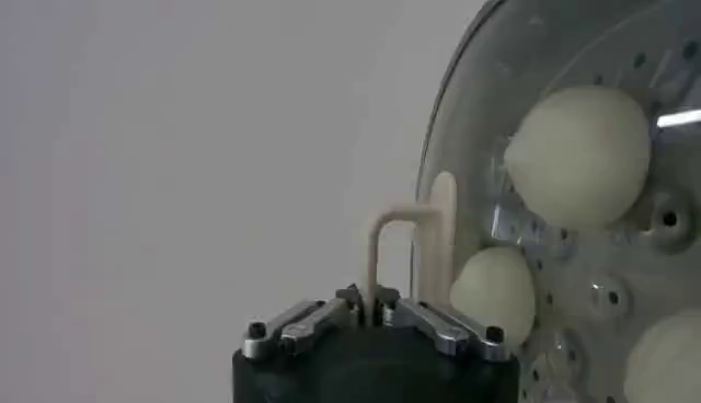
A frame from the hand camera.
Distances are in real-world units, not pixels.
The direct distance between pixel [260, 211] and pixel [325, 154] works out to 11.8 cm.
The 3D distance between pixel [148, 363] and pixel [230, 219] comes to 22.5 cm.
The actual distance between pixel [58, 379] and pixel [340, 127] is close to 50.2 cm.
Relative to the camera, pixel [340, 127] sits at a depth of 49.4 cm.
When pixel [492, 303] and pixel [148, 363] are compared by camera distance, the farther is pixel [148, 363].
